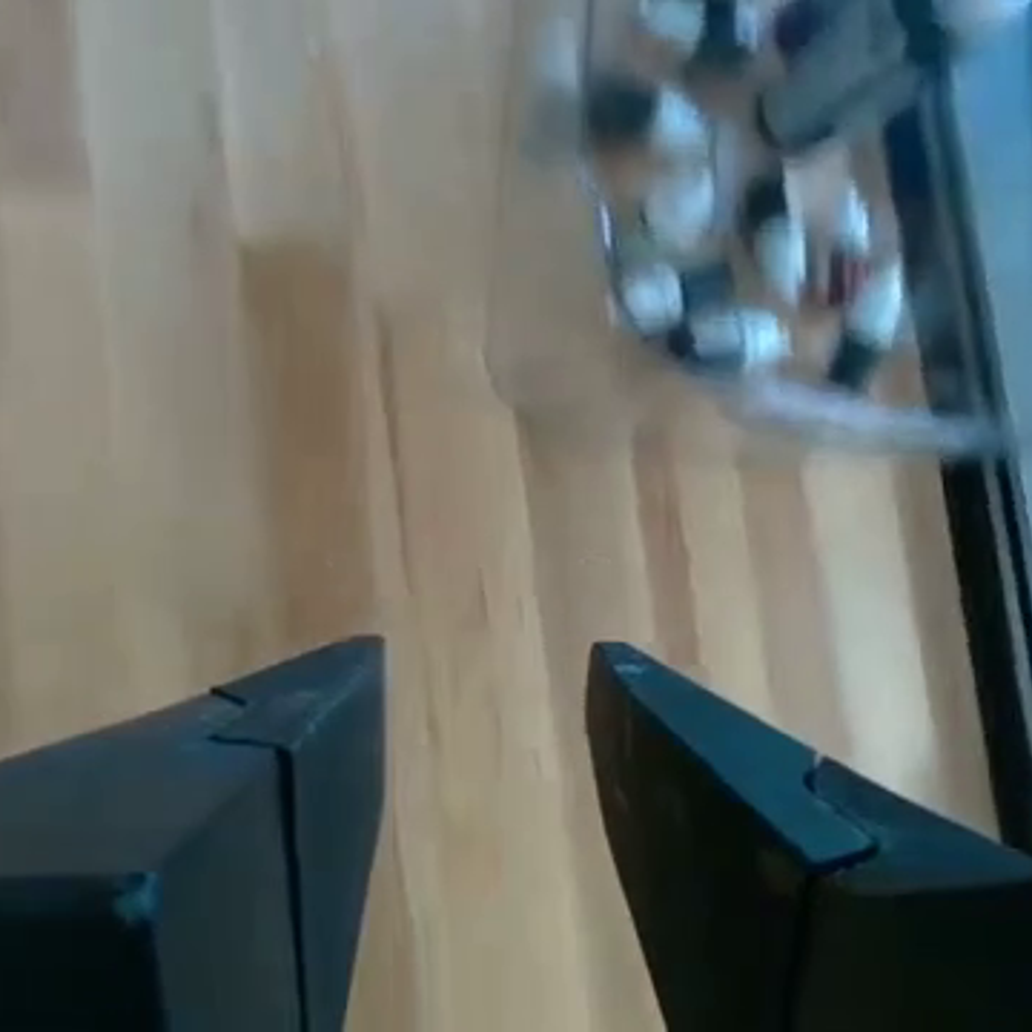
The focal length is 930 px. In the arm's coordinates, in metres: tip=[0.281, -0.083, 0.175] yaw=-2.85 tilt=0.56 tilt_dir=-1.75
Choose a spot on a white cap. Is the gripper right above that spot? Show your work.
White cap: pixel (683, 196)
Spot straight below the gripper: (282, 655)
Error right in the picture ≈ 0.144 m
Error up in the picture ≈ 0.168 m
Picture right, in the arm's axes = (cos(yaw), sin(yaw)) = (cos(-2.85), sin(-2.85)) = (-0.958, -0.287)
Picture up, in the arm's axes = (-sin(yaw), cos(yaw)) = (0.287, -0.958)
Move = error right × picture right + error up × picture up = 0.144 × (-0.958, -0.287) + 0.168 × (0.287, -0.958) = (-0.090, -0.202) m
New position = tip + move = (0.281, -0.083) + (-0.090, -0.202) = (0.191, -0.285) m
Distance to move = √((-0.090)² + (-0.202)²) = 0.221 m
Lined up (within 0.02 m)? 0.221 ≥ 0.02, so no
